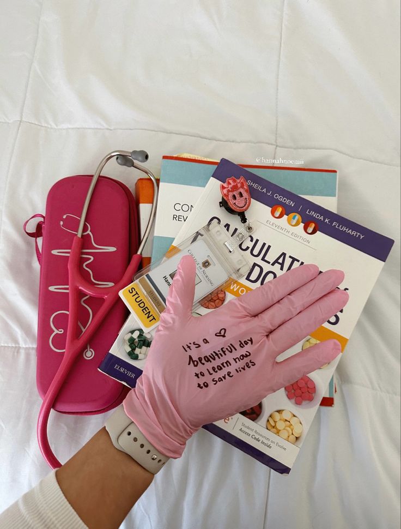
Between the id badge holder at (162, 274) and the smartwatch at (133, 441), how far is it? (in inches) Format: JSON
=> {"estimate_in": 6.5}
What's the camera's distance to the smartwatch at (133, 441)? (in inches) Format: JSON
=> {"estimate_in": 24.3}
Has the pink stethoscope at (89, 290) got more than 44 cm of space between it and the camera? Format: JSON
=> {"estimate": true}
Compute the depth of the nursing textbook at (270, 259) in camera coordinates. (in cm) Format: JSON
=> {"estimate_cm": 69.4}
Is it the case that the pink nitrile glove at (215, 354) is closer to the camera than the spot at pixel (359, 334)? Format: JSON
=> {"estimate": true}
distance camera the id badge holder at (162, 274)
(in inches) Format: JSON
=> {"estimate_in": 26.5}
